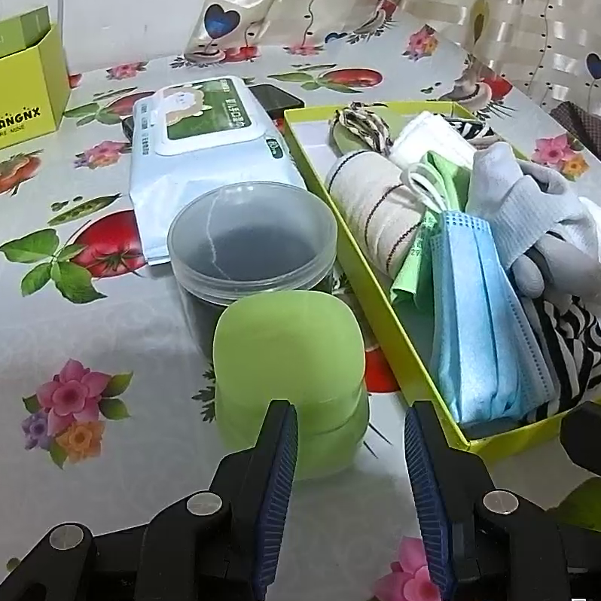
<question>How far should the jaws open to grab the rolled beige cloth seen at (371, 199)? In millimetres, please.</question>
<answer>38 millimetres wide.</answer>
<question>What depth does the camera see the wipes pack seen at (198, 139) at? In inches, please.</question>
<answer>Around 9.1 inches.</answer>
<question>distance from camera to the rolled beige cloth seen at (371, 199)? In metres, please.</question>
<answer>It's 0.227 metres away.</answer>
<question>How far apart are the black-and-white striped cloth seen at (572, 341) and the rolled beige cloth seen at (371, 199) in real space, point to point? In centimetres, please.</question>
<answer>Around 11.8 centimetres.</answer>
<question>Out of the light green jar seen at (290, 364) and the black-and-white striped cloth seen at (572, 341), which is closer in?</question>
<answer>The light green jar is closest.</answer>
